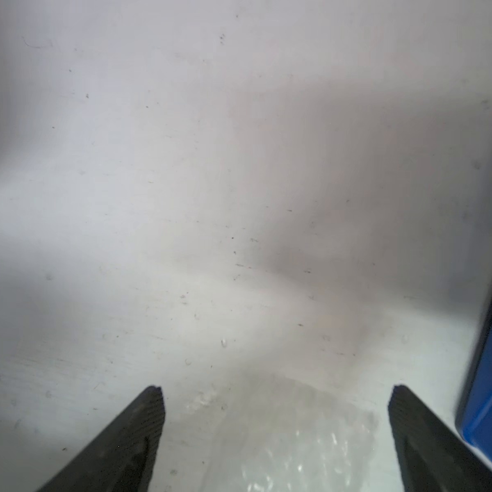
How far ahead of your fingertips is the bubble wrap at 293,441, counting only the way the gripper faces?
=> 28 millimetres
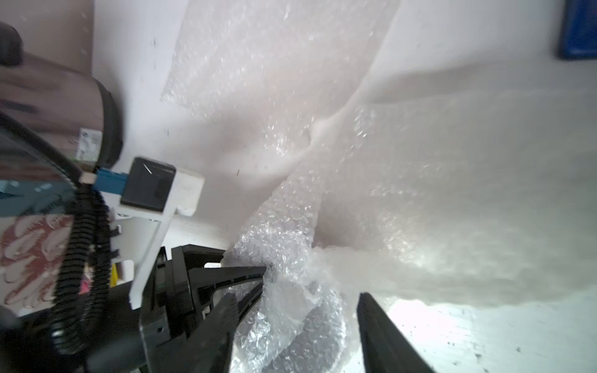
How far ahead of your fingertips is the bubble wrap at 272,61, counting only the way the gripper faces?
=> 216 millimetres
